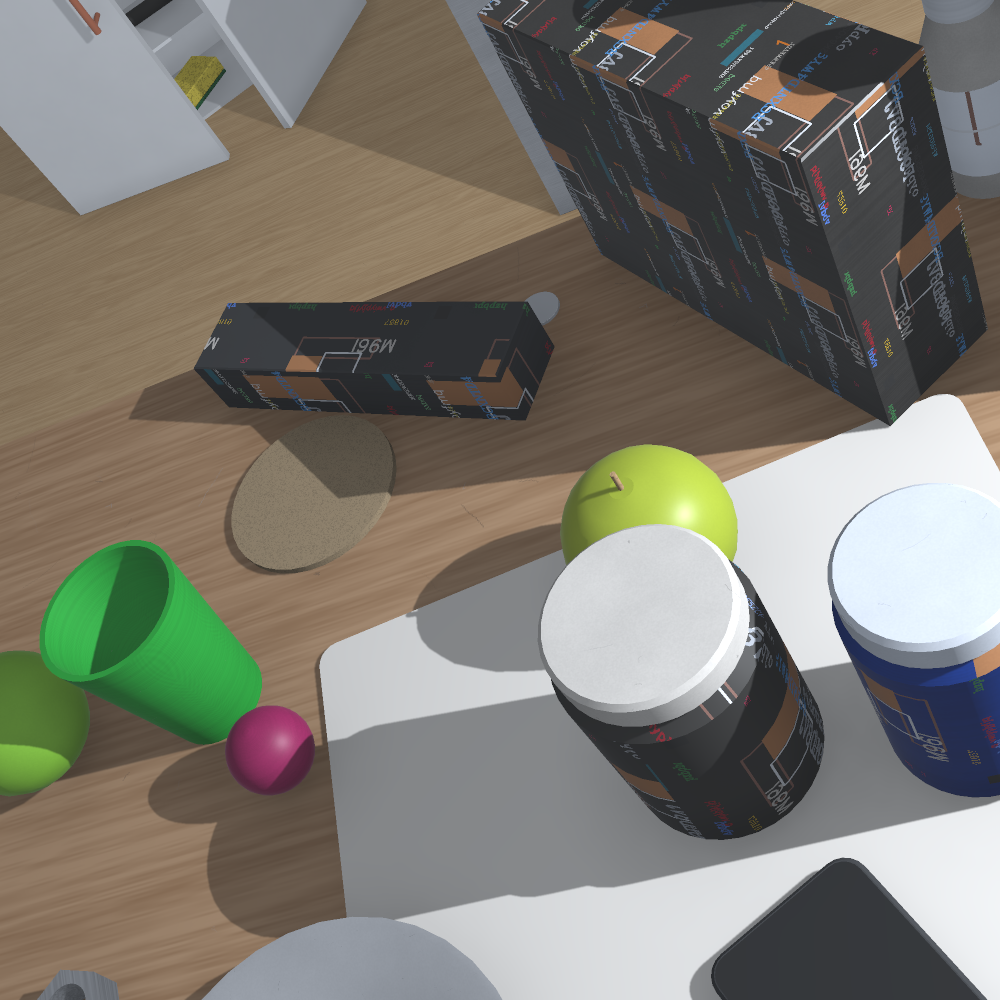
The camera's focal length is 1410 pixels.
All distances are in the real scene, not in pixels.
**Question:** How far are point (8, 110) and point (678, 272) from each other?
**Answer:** 178.9 centimeters

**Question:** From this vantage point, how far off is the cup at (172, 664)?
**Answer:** 61.6 centimeters

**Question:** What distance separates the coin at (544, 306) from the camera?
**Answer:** 74.3 centimeters

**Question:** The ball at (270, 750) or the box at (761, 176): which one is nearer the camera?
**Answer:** The box

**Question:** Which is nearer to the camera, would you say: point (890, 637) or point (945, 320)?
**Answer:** Point (890, 637)

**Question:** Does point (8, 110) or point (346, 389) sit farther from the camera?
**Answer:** Point (8, 110)

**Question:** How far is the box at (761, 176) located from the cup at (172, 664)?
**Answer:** 32.1 centimeters

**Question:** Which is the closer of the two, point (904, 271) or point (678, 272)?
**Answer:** Point (904, 271)

